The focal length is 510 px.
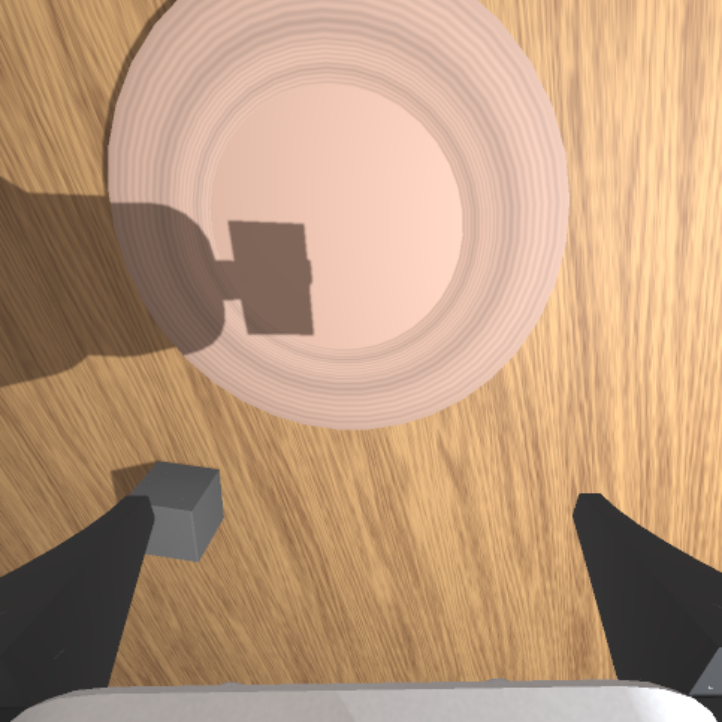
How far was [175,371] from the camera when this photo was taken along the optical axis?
13.74 inches

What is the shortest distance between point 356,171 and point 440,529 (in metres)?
0.25

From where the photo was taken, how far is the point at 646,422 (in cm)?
31.0

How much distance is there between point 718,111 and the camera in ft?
0.78

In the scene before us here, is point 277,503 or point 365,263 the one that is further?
point 277,503

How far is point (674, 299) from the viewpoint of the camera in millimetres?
277

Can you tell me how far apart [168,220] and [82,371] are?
13.8 cm

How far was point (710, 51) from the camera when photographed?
23.1cm

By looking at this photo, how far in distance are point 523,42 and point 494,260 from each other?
0.10m

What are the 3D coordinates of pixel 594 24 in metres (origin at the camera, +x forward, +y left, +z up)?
(0.234, -0.105, 0.151)

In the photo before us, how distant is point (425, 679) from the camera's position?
1.474 ft

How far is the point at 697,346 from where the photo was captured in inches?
11.25

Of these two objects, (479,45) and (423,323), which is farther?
(423,323)

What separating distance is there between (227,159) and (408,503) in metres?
0.25

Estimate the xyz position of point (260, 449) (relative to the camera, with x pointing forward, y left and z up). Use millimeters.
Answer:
(366, 71, -64)

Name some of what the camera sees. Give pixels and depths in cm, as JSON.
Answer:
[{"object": "block", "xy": [183, 508], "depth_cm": 34.0}, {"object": "plate", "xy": [338, 189], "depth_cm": 27.8}]

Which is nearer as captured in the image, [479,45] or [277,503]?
[479,45]

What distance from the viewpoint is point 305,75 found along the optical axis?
257mm
